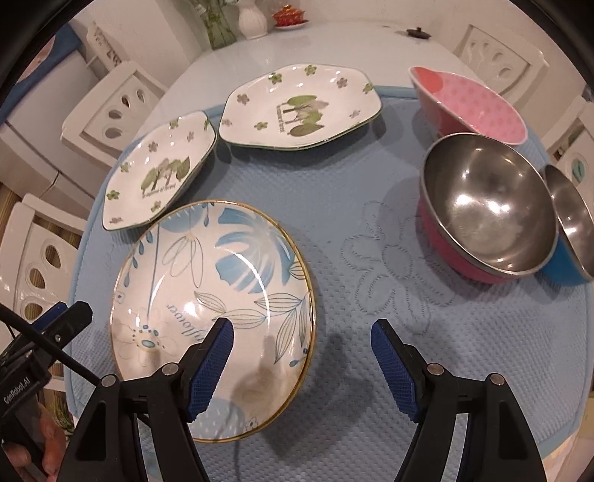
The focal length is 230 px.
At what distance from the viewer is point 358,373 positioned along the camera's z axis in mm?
142

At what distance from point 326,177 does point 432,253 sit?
0.381 ft

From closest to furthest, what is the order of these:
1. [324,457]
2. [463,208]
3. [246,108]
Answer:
[324,457] < [463,208] < [246,108]

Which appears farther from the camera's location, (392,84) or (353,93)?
(392,84)

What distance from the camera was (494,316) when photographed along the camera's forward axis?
133mm

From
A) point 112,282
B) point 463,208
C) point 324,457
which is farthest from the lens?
point 112,282

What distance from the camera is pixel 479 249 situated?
141 millimetres

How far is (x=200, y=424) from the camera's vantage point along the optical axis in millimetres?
127

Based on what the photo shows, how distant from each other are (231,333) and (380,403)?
11.9 centimetres

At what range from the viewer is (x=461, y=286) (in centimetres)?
15.1

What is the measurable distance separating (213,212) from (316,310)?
117 millimetres

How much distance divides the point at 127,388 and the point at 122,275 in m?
0.166

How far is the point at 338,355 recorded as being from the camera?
5.92 inches

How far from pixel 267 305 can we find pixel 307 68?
30.6 cm

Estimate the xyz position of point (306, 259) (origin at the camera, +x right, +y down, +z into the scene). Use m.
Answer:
(0.008, 0.015, 0.184)

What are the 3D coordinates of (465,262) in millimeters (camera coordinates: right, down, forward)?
(105, 11, 117)

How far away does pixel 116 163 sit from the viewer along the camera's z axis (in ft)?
1.080

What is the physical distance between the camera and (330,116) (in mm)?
237

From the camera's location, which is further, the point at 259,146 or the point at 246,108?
the point at 246,108

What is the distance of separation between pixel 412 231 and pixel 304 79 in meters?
0.247

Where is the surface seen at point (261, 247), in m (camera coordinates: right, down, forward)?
(-0.027, 0.005, 0.174)

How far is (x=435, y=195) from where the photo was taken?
144 mm

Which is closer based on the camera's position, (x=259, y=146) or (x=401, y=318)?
(x=401, y=318)
